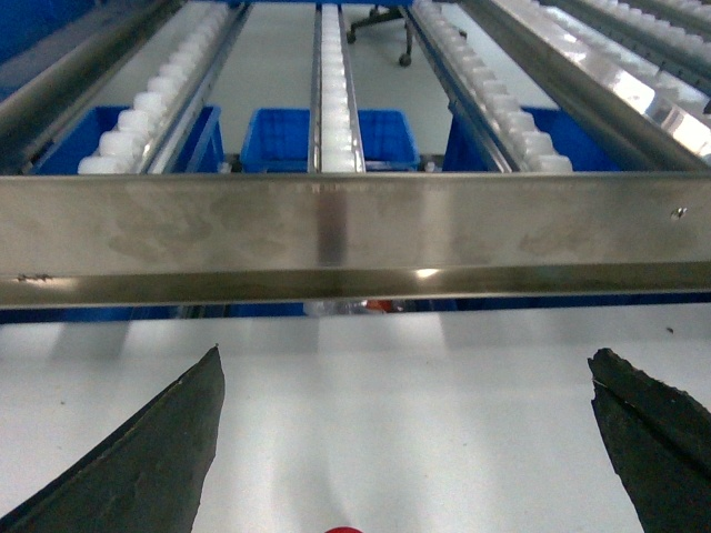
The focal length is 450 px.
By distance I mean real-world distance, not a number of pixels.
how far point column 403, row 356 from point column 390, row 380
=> Straight line: 2.4 cm.
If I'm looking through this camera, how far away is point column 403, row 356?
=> Close to 36.5 cm.
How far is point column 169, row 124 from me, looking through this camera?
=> Approximately 36.9 cm.
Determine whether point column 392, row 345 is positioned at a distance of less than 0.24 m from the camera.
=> no
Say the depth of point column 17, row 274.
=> Looks like 26.0 cm.
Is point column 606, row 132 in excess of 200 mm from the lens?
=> yes
